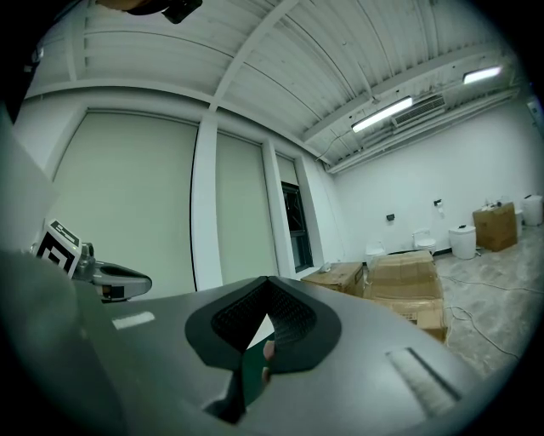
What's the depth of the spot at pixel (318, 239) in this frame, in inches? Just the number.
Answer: 82.2
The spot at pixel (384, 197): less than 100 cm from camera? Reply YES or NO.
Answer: NO.
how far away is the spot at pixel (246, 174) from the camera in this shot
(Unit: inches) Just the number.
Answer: 68.1
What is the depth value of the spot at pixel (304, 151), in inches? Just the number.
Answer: 102.5
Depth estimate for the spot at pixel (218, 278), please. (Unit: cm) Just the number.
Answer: 103.1
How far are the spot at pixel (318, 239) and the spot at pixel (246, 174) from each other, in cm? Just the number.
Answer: 153.7
